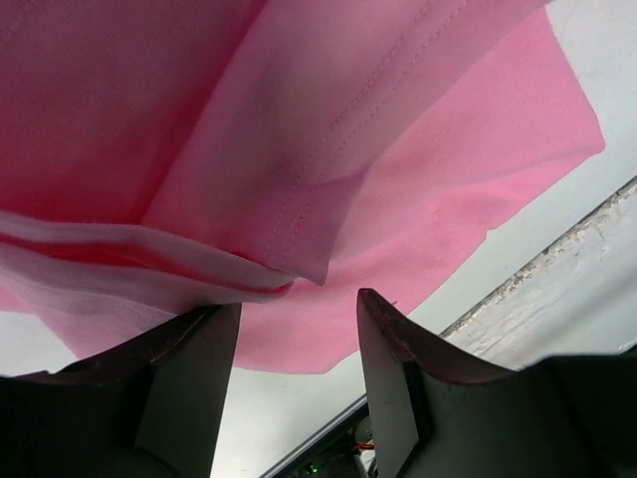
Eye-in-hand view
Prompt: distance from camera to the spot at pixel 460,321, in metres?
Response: That's 0.315 m.

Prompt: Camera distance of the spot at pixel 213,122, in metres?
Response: Maybe 0.101 m.

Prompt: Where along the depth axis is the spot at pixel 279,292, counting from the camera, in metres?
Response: About 0.134 m from the camera.

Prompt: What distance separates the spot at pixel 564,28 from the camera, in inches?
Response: Around 5.9 in.

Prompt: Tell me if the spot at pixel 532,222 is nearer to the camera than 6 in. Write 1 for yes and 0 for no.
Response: 0

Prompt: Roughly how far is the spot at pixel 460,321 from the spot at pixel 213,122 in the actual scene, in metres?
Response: I get 0.275 m.

